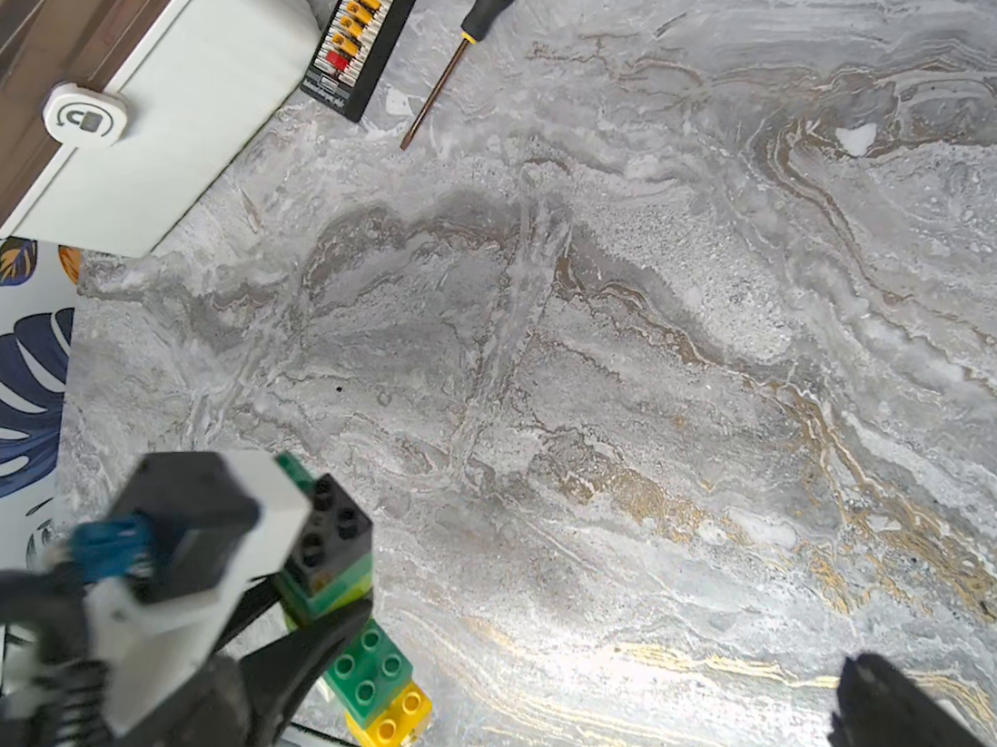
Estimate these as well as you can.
### How much do the fingers need to go left or right to get in line with the long dark-green brick at (371, 663), in inches? A rough figure will do. Use a full sentence.
With respect to the gripper tips, the lateral displacement of the long dark-green brick at (371, 663) is 4 inches left.

### How far is the long dark-green brick at (371, 663) beyond where the jaws currently end, along the gripper axis, in inches? A rough figure will do. Use a full sentence.
Along the gripper's pointing direction, the long dark-green brick at (371, 663) lies ahead of the fingertips by 6 inches.

